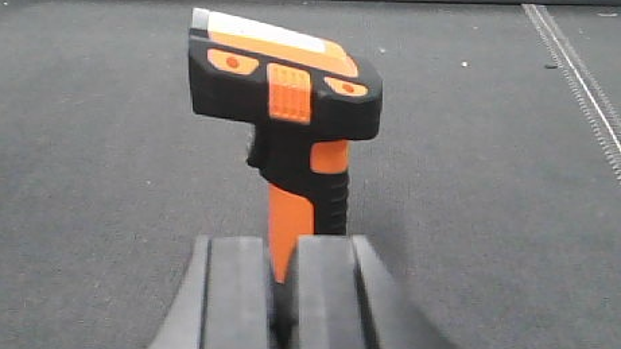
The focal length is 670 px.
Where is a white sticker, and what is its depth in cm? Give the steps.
Pixel: (225, 23)
Endpoints: (209, 20), (324, 43)
Size in the image = sqrt((324 - 209)**2 + (43 - 20)**2) = 117 px
Real size ~ 6.1 cm
Distance = focal length * real size / size in the image = 670 * 6.1 / 117 = 34.9 cm
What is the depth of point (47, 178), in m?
0.549
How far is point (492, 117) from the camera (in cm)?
62.7
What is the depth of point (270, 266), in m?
0.107
